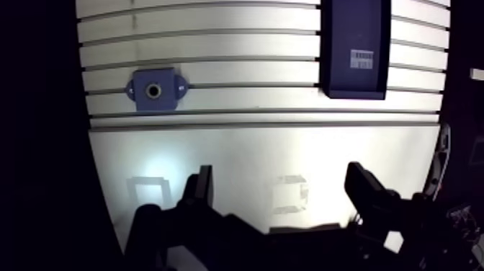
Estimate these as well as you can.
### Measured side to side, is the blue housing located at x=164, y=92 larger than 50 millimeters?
Yes.

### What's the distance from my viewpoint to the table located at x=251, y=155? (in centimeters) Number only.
54.6

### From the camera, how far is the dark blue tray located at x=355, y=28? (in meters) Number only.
0.454

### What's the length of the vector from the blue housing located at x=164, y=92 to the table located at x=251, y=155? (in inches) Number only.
8.1

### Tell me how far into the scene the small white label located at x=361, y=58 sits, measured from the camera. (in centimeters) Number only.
47.6

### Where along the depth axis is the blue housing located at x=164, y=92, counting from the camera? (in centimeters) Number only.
48.2

